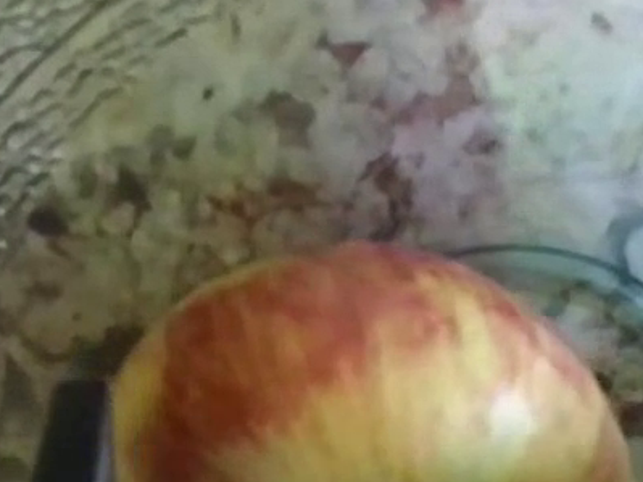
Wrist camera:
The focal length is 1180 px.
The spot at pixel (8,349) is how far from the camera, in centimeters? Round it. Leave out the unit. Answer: 22
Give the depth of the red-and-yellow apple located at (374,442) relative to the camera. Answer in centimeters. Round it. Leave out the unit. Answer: 15
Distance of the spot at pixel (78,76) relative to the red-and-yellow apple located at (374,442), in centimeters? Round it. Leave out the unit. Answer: 10
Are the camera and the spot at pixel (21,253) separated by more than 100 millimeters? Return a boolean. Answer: True
